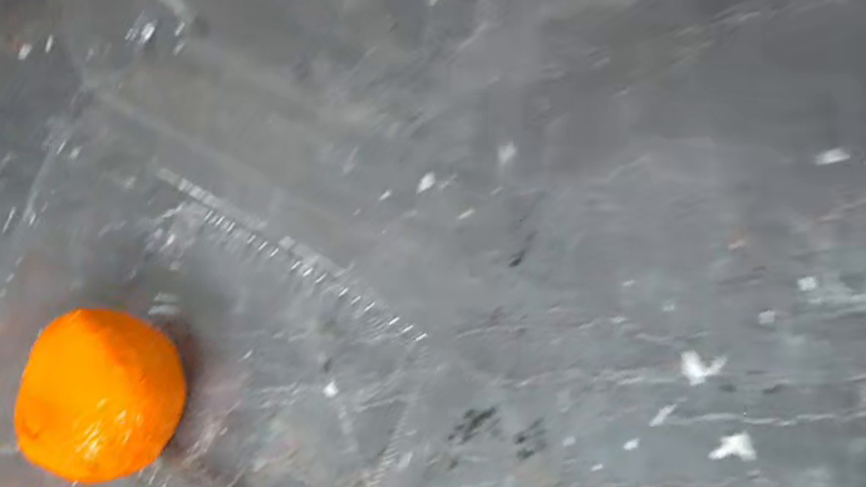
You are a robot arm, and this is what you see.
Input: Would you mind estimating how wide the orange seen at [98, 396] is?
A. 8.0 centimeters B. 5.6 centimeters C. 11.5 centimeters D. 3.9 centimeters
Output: B. 5.6 centimeters
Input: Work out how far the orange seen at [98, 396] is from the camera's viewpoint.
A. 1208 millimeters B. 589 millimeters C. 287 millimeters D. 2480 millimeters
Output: C. 287 millimeters
